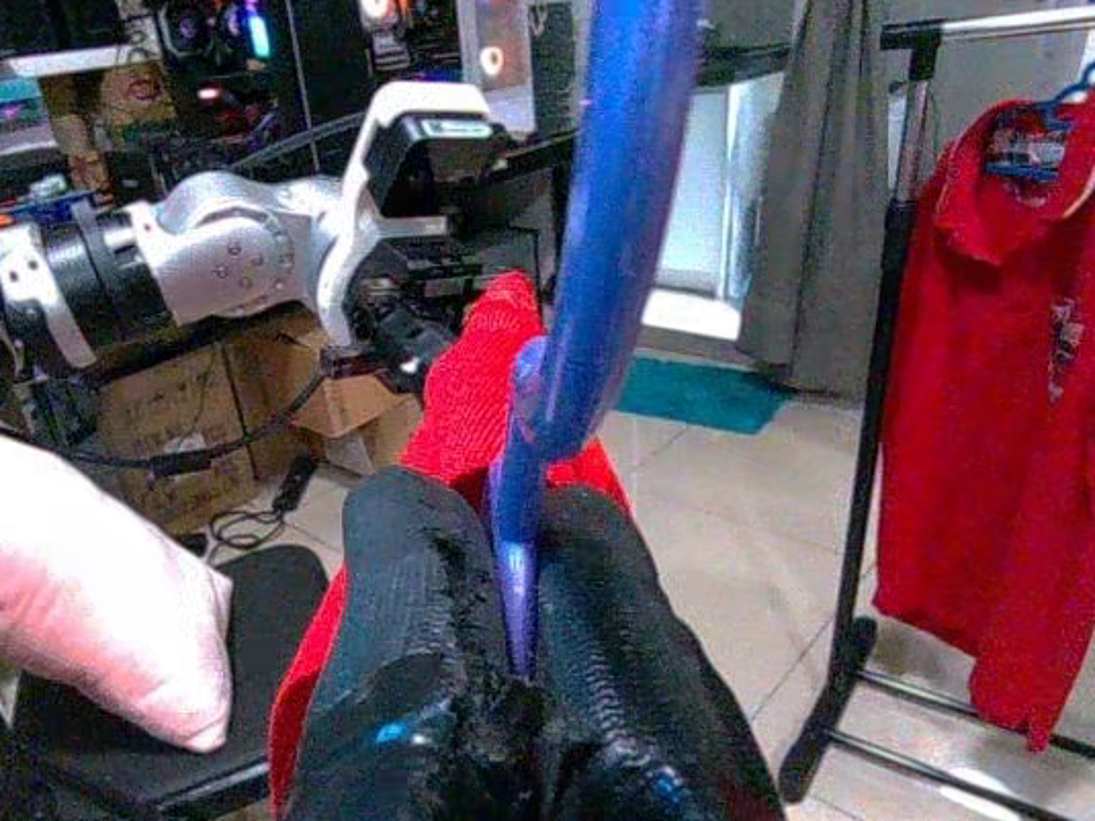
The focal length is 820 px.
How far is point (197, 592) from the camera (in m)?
0.862
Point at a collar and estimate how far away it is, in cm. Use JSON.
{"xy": [987, 220], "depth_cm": 86.3}
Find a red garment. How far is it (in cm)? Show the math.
Pixel: (987, 476)
Endpoints: (985, 115), (985, 715)
Apparent size = 715 − 115 = 600 px
Real size ≈ 65.8 cm
Depth = focal length × real size ÷ apparent size = 820 × 65.8 ÷ 600 = 89.9 cm
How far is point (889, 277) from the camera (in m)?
0.904
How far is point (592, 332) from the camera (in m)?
0.060
